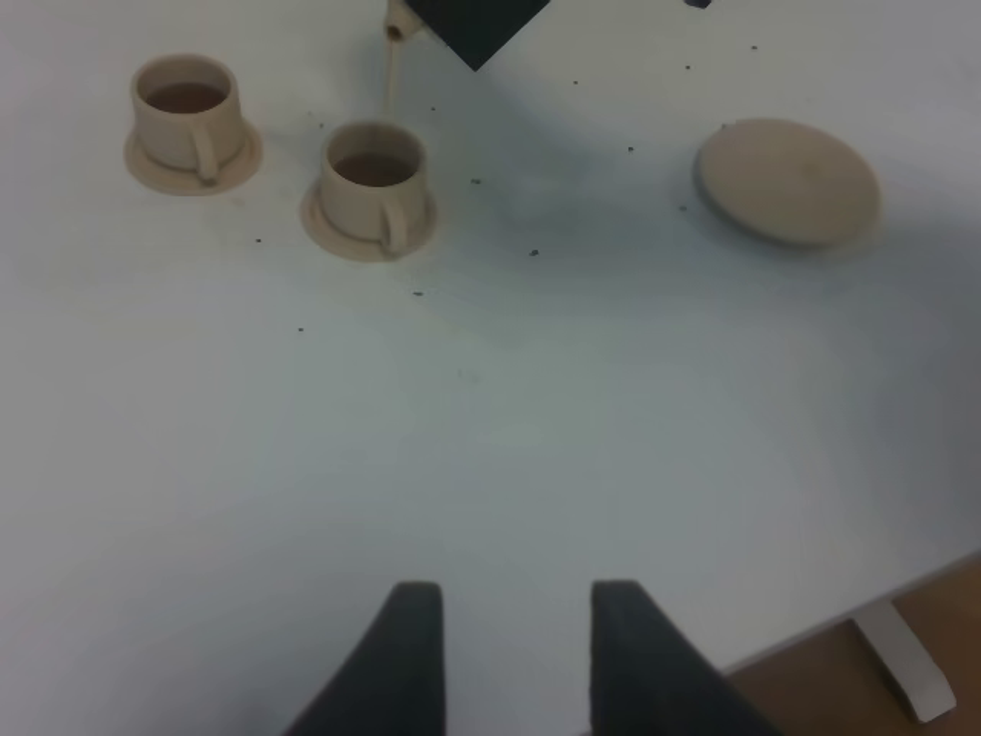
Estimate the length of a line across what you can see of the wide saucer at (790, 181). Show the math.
Physical size ≈ 10.9 cm
Edges: (697, 153), (880, 214)
Size in pixels = √((880 - 697)² + (214 - 153)²) = 193 px
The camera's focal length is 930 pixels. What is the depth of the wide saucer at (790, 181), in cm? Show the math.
Distance = focal length × physical size / size in pixels = 930 × 10.9 / 193 = 52.5 cm
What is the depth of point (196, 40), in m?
0.564
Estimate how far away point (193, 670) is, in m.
0.336
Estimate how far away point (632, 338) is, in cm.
45.9
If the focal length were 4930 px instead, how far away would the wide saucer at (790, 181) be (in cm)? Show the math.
Distance = focal length × physical size / size in pixels = 4930 × 10.9 / 193 = 278.4 cm
